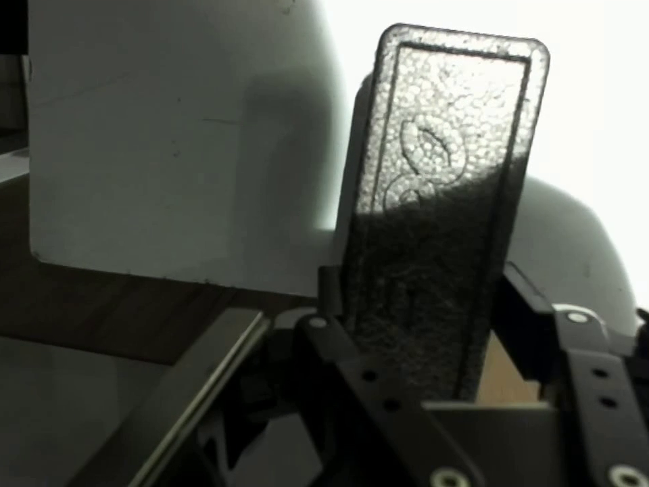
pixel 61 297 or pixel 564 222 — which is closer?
pixel 564 222

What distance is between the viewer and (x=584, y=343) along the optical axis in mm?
111

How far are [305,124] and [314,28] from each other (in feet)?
0.126

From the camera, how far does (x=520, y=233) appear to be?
201 mm

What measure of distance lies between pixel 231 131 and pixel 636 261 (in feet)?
0.573

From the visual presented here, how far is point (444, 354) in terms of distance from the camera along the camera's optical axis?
16.1 cm

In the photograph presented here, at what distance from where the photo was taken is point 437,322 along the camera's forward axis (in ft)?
0.525

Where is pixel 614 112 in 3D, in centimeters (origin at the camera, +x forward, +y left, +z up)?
(19.2, -11.3, 5.1)

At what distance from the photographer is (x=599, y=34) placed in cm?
18.7

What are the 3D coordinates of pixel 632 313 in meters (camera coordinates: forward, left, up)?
(0.197, -0.123, -0.028)

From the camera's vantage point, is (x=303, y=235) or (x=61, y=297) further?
(x=61, y=297)

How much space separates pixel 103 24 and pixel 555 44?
18.7 cm

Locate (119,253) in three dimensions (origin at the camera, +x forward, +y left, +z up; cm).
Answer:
(22.7, 9.3, -0.5)

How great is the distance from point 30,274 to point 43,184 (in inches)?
16.08

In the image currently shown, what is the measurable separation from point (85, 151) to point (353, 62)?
4.95 inches

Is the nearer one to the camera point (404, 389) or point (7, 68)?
point (404, 389)

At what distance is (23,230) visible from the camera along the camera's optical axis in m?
0.703

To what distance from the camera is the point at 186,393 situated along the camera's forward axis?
9.6 centimetres

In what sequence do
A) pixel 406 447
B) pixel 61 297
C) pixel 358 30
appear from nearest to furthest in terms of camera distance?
pixel 406 447 → pixel 358 30 → pixel 61 297

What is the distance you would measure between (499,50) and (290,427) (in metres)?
0.319

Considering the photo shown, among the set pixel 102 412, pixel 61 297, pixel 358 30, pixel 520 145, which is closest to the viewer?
pixel 520 145

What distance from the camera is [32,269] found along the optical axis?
1.932 feet

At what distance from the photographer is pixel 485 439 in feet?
0.282
